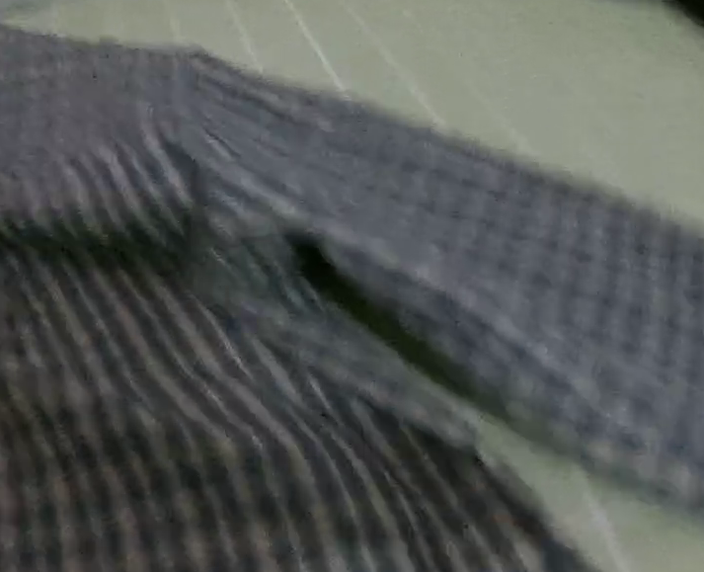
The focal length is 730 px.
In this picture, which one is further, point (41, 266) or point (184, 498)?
point (41, 266)

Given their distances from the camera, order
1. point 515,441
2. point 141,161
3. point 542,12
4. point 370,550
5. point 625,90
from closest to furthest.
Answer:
point 370,550, point 515,441, point 141,161, point 625,90, point 542,12

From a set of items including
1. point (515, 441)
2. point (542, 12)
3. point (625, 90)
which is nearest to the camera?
point (515, 441)

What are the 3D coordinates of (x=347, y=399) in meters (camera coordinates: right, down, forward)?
(-0.001, 0.033, 0.214)

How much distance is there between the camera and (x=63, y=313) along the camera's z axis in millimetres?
230

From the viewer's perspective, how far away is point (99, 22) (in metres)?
0.437

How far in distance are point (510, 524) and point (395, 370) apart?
0.059 metres

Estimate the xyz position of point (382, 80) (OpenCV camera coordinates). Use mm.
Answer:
(17, -111, 388)

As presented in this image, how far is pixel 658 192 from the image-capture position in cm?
33.2

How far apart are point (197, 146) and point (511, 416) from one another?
15.3 cm

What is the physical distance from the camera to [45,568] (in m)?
0.168

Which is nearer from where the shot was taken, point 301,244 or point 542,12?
point 301,244

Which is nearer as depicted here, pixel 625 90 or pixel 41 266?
pixel 41 266

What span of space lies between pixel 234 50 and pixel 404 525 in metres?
0.307

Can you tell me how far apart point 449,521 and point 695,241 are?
0.180m

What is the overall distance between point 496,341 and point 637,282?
0.085 metres

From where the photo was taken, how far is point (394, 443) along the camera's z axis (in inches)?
8.07

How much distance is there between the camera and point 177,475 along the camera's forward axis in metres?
0.191

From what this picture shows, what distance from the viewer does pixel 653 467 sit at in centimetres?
20.8

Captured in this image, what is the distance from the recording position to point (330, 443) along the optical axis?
7.94 inches

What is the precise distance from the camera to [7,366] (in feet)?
0.662

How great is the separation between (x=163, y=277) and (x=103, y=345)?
36 millimetres

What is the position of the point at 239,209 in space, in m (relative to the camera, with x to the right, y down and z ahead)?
(-0.036, -0.025, 0.235)
